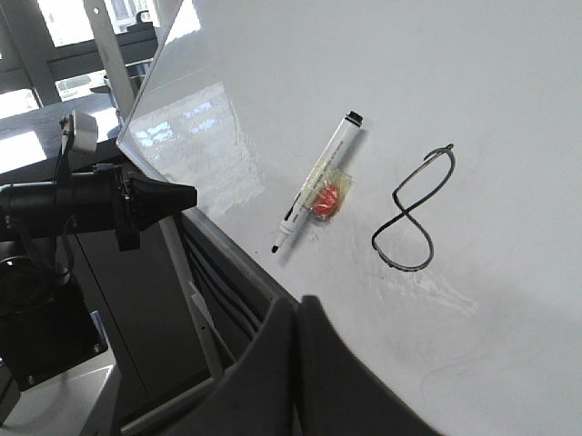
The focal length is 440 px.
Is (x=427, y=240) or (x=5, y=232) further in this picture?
(x=5, y=232)

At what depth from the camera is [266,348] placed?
0.279ft

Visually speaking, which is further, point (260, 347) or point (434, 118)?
point (434, 118)

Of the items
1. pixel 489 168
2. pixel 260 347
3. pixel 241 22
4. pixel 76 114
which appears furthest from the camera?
pixel 241 22

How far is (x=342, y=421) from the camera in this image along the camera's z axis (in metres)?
0.06

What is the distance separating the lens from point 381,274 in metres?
0.33

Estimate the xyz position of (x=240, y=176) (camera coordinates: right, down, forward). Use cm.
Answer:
(-6.5, -3.8, 53.1)

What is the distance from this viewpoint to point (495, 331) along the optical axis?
0.854 ft

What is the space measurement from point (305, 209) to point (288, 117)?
0.14 meters

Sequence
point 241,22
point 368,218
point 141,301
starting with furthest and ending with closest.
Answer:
point 141,301 > point 241,22 > point 368,218

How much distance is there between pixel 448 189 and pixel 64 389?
460 millimetres

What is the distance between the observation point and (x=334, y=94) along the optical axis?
1.442 feet

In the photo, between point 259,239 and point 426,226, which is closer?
point 426,226

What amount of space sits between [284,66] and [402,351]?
354mm

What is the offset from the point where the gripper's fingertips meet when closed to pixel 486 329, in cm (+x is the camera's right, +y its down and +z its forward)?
(11.2, 3.9, 14.6)

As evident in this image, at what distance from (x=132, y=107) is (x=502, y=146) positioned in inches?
32.20

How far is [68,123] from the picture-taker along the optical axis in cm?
44.9

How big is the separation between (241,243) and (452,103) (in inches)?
10.31

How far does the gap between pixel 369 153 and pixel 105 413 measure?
413 millimetres

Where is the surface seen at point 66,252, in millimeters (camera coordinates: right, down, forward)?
(-233, 45, 459)

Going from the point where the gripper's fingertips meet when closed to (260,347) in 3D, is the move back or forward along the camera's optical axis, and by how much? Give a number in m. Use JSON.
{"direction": "back", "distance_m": 0.032}

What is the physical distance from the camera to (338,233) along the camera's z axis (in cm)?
37.2

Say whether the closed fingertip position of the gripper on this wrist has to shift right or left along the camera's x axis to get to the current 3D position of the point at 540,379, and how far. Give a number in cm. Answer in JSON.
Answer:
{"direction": "right", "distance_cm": 13.0}

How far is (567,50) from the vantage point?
0.879ft

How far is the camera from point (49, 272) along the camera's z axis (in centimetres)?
44.4

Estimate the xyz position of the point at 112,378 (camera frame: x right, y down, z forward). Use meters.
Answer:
(-0.208, 0.194, 0.511)

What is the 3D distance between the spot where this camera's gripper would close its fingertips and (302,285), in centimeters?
27.2
